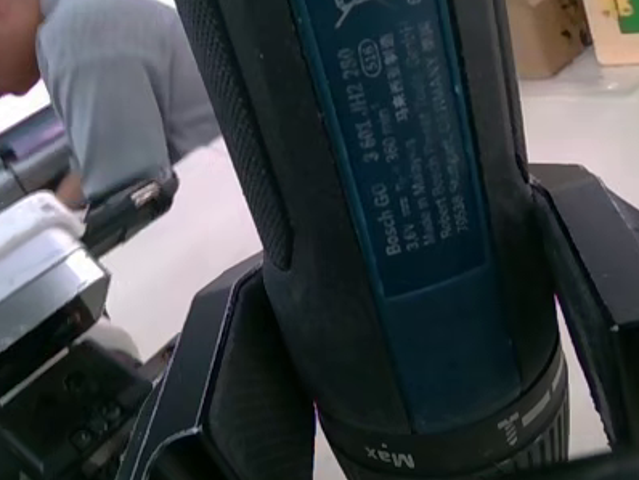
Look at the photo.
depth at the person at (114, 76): 917 millimeters
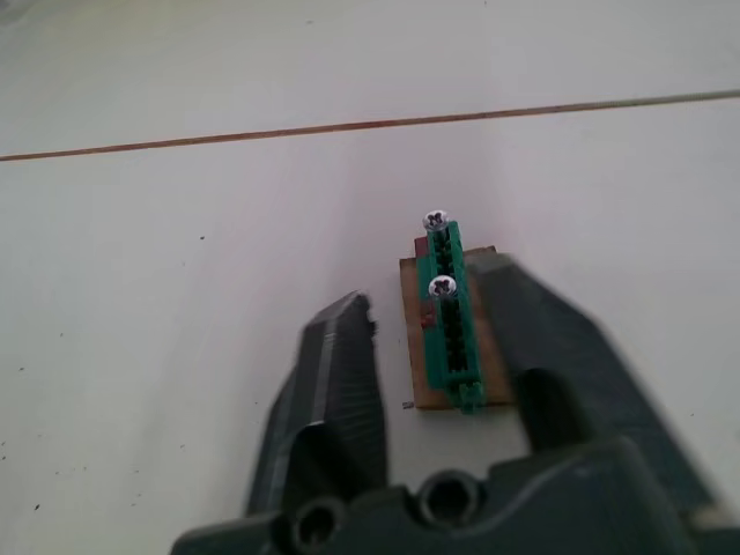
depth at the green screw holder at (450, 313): 93 millimeters
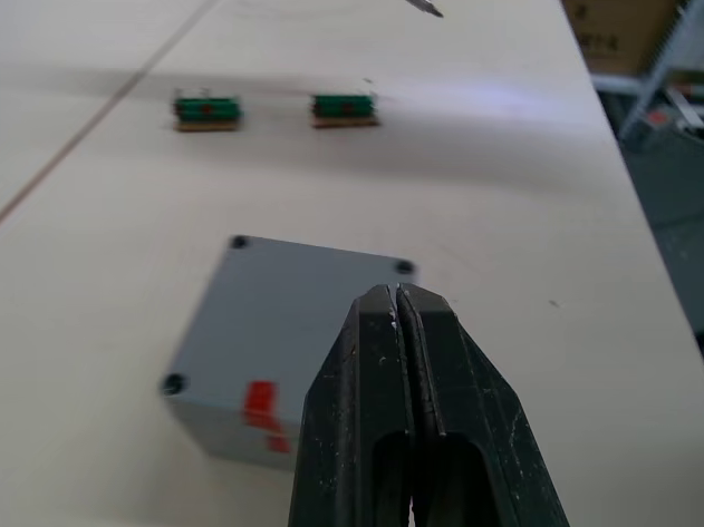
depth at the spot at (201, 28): 420 millimeters
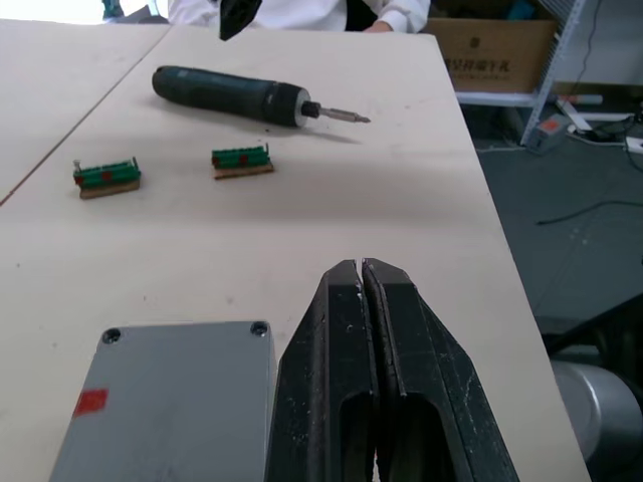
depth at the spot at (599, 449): 282 millimeters
